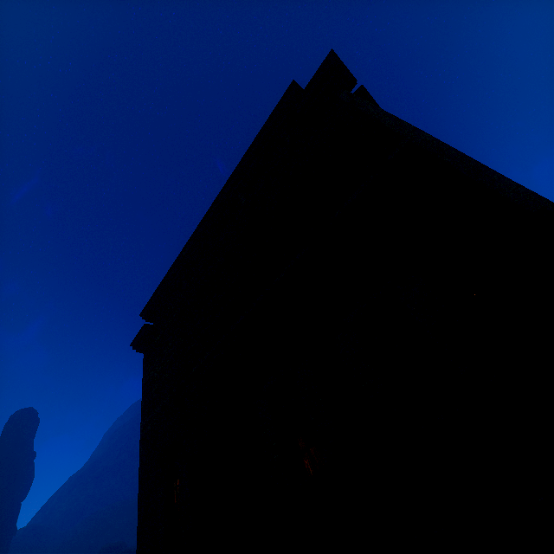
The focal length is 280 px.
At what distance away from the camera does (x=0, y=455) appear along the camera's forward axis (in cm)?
5659

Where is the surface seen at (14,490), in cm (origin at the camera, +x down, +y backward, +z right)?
(4133, -5366, -5089)

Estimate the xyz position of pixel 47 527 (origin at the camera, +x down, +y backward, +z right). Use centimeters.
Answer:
(5926, -6550, -5434)

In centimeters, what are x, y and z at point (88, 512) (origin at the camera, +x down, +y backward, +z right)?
(6252, -7369, -5008)

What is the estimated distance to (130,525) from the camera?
61.1m

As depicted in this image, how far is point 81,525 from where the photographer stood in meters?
63.0

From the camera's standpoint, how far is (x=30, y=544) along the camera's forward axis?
60.2 meters

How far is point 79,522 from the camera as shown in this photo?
234ft

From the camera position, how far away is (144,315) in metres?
10.3

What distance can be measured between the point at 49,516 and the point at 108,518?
92.5ft

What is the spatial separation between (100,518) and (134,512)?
23.1 ft

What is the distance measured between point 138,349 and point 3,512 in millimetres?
73164

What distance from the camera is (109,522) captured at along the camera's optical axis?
6119 cm

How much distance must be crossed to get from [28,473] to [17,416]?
40.0ft

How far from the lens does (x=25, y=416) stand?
2475 inches

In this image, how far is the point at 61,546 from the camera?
194ft
